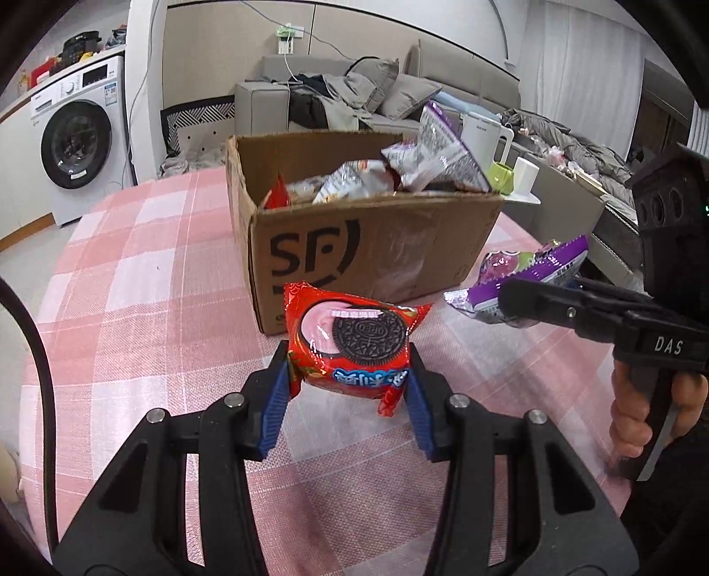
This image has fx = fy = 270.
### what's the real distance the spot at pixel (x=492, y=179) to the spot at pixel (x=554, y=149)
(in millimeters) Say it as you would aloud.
Six hundred twenty-five millimetres

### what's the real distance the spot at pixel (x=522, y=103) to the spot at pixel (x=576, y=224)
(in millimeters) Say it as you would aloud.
Three thousand three hundred ninety-eight millimetres

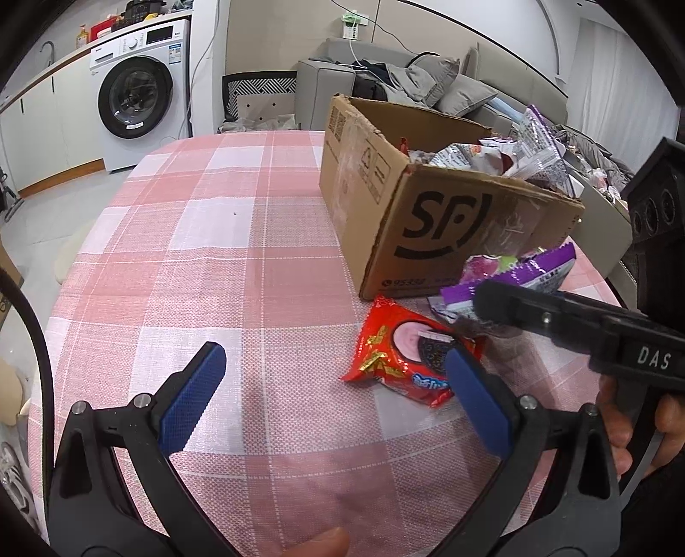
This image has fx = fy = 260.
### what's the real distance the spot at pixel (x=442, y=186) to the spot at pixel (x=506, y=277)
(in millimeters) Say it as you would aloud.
Sixty-three millimetres

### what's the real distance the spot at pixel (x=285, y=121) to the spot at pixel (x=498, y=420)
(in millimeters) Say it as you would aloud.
Two thousand five hundred three millimetres

